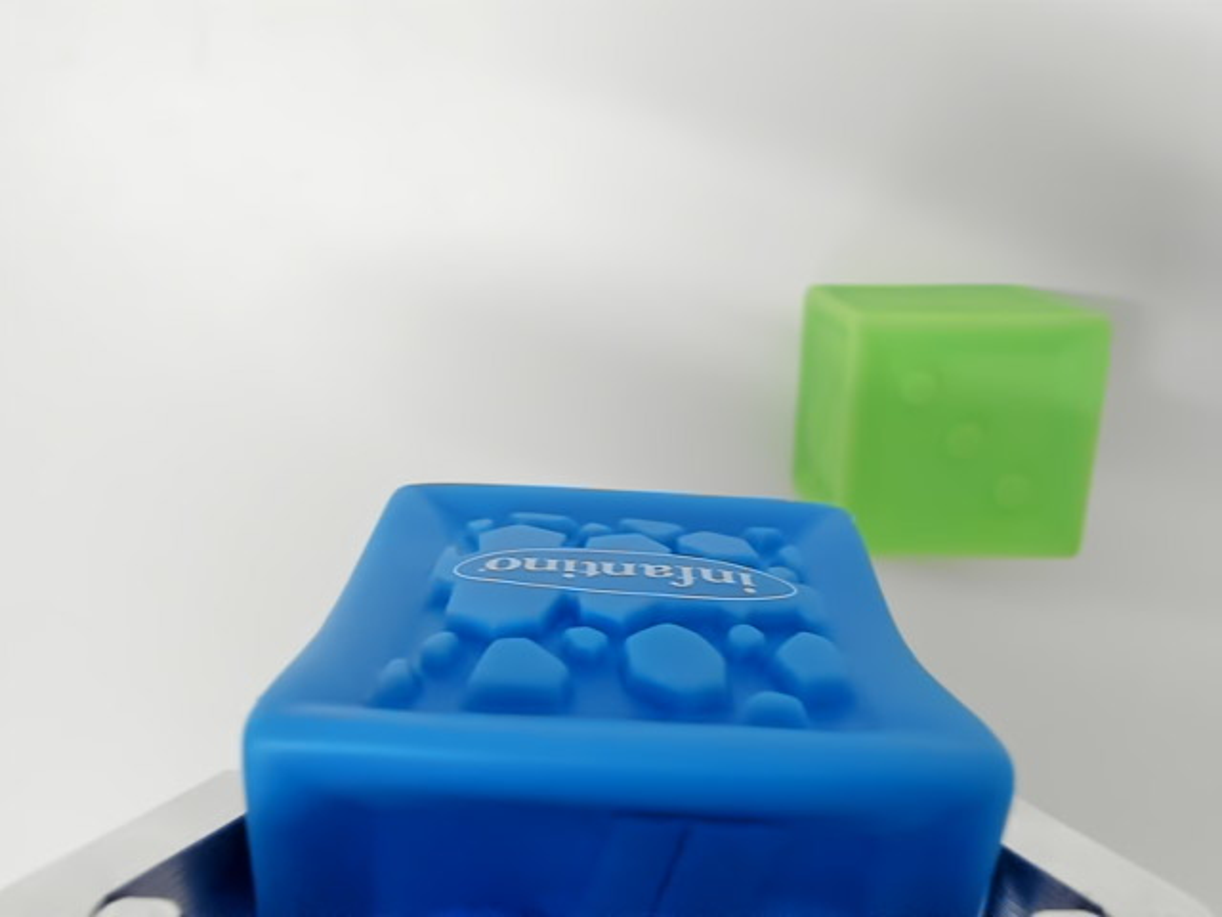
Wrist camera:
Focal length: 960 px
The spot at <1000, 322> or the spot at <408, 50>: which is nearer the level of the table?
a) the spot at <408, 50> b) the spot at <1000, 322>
a)
